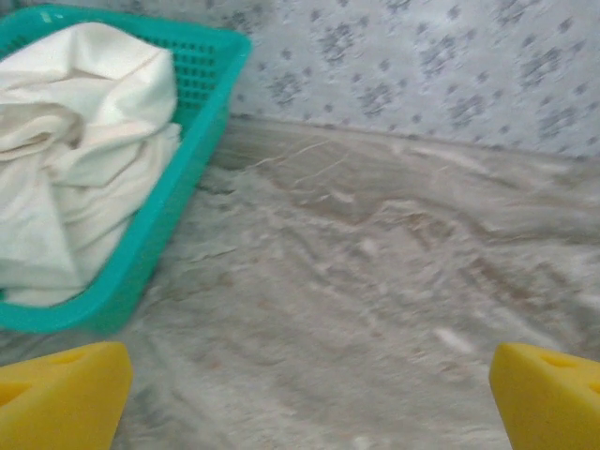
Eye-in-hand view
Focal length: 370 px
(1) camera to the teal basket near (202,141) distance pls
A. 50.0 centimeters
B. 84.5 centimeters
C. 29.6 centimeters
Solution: C
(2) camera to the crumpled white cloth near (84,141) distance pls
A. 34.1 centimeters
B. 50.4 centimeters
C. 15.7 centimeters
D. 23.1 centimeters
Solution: A
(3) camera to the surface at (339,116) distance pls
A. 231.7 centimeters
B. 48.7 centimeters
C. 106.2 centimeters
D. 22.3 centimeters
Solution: B
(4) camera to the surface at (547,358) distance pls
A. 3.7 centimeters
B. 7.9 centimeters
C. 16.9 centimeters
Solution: B
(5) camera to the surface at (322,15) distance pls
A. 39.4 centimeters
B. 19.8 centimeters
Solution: A
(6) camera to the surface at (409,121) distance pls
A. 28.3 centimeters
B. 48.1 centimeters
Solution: B
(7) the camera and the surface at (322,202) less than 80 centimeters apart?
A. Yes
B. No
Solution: A
